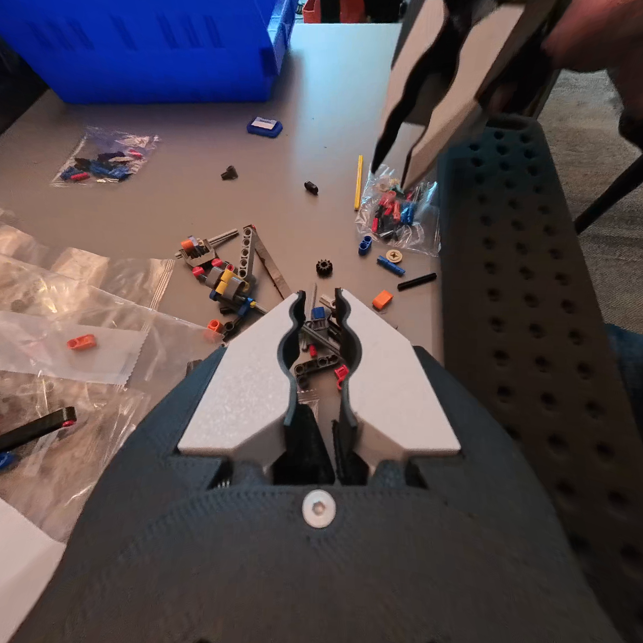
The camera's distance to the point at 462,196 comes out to 8 inches.
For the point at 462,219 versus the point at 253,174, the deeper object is the point at 253,174.
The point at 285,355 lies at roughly 4 inches from the camera.
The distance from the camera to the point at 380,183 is 10 inches.
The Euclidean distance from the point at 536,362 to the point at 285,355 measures 6 inches.
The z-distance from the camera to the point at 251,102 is 13 inches.
